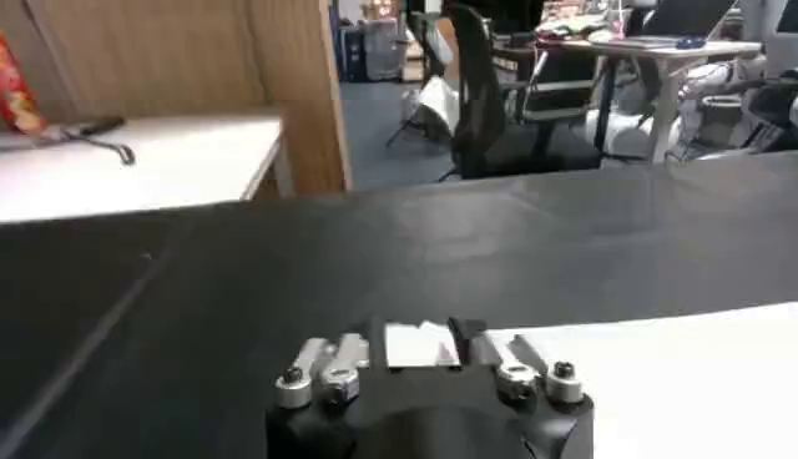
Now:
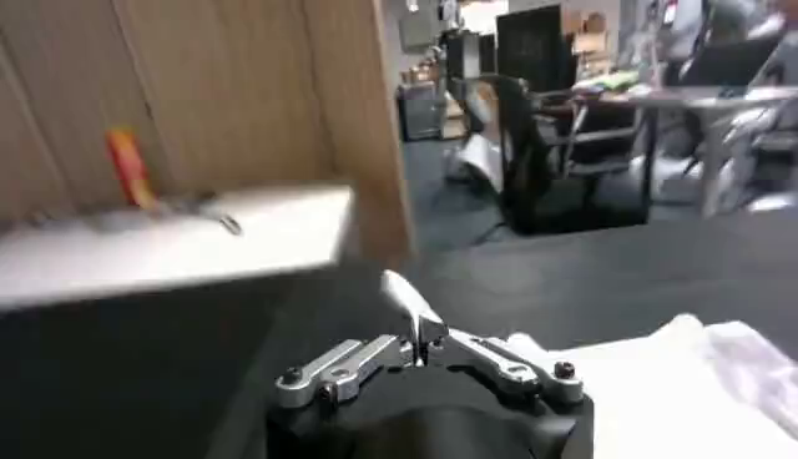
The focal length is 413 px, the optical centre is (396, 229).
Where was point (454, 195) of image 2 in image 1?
[409, 140]
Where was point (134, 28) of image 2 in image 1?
out of view
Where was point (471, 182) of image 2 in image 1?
[428, 127]
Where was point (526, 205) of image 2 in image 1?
[478, 150]
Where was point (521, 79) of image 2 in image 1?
[484, 17]
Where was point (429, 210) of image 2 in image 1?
[379, 154]
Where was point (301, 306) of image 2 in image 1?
[182, 252]
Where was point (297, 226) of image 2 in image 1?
[209, 159]
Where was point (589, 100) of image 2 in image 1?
[551, 44]
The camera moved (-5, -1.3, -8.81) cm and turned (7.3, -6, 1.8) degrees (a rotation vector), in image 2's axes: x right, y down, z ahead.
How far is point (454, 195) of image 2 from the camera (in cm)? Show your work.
Same point in image 1: (409, 140)
Lens distortion: small
Without the rotation = (409, 140) rotated by (-7.3, 6, -1.8) degrees = (450, 192)
Parallax in x = 450 − 454 = -4 px, too small to triangulate
Estimated depth ≈ 372.6 cm
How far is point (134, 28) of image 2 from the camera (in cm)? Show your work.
Same point in image 1: out of view, so can't triangulate
Estimated depth ≈ 116.1 cm
